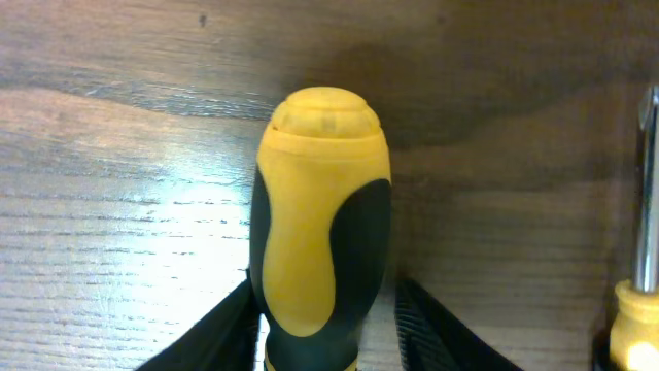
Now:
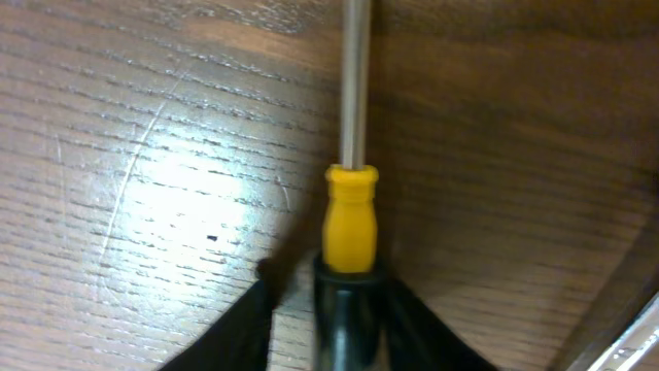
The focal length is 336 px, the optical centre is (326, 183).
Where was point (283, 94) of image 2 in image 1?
[533, 235]
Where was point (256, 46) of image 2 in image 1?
[512, 204]
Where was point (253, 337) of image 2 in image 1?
on the gripper
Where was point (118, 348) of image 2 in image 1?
out of view
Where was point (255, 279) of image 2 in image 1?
on the gripper
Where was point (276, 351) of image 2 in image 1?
out of view
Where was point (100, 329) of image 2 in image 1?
out of view
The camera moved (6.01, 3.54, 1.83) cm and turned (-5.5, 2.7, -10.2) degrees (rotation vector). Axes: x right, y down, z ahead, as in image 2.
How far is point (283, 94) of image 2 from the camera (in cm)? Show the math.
Match in image 1: (533, 235)
Lens distortion: small
Corrected for the turn = (533, 235) rotated by (5.5, -2.7, 10.2) degrees = (500, 234)
Shift in x = 500 − 283 = 217 px
Pixels from centre = 500 − 326 = 174 px
Depth = (focal length × move right − pixels from centre × move ahead) / shift = (336 × 6.01 − 174 × 1.83) / 217 = (2019.36 − 318.42) / 217 = 1700.94 / 217 = 7.8 cm
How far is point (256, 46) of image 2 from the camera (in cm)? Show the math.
Match in image 1: (512, 204)
Lens distortion: small
Corrected for the turn = (512, 204) rotated by (5.5, -2.7, 10.2) degrees = (487, 202)
Shift in x = 487 − 256 = 231 px
Pixels from centre = 487 − 326 = 161 px
Depth = (focal length × move right − pixels from centre × move ahead) / shift = (336 × 6.01 − 161 × 1.83) / 231 = (2019.36 − 294.63) / 231 = 1724.73 / 231 = 7.5 cm
